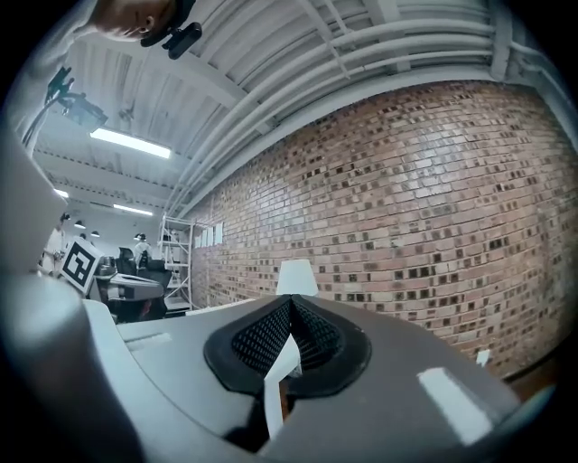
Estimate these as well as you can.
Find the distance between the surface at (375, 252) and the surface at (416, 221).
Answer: 0.30 m
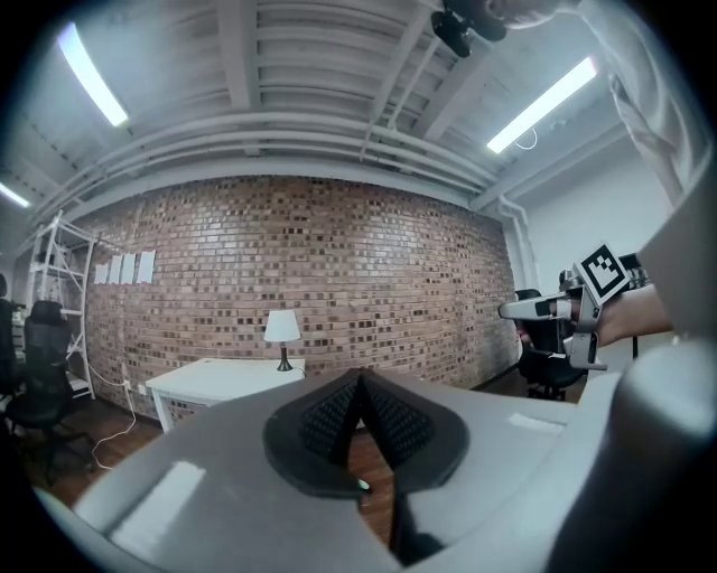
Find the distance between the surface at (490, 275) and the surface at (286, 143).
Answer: 2.80 m
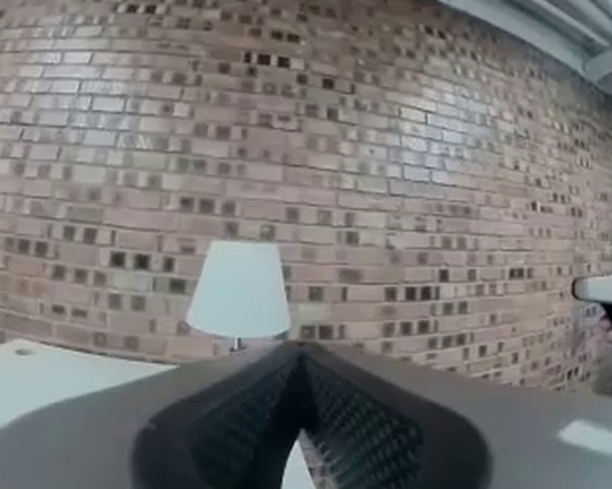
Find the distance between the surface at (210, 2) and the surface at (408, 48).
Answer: 0.85 m
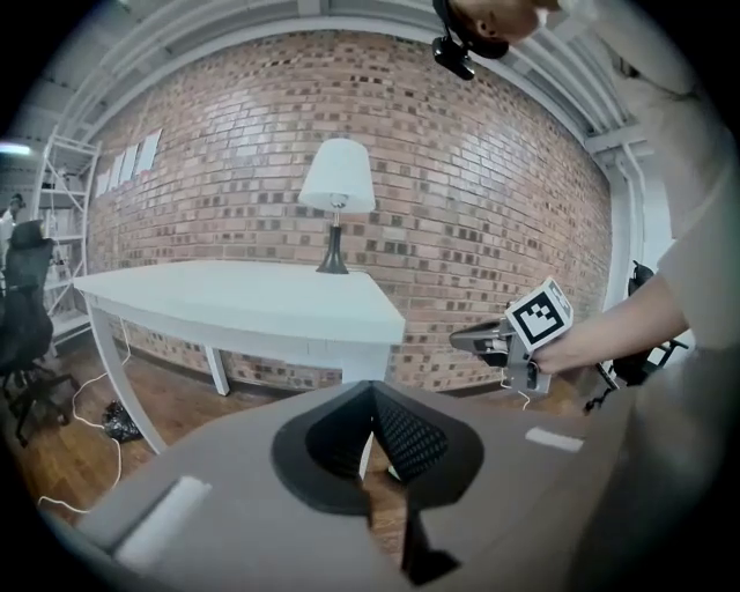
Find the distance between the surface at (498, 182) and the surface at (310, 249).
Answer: 1.07 m
